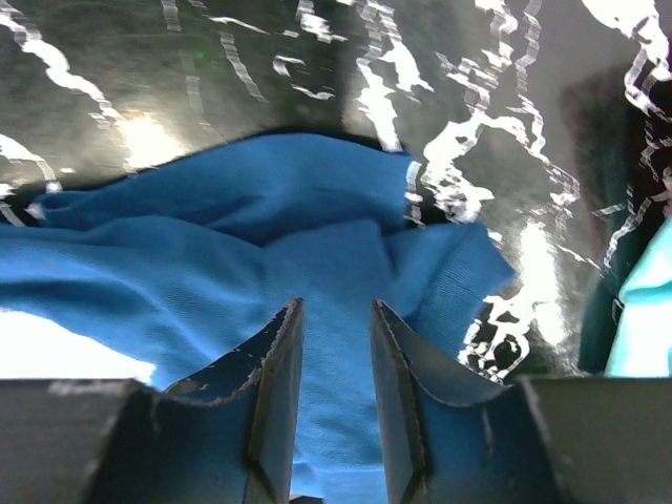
What is the depth value of the cloth at pixel (169, 263)? Give it in cm. Just the number. Answer: 15.7
Should the TCP slide left or right to align with the cloth at pixel (169, 263)? Answer: left
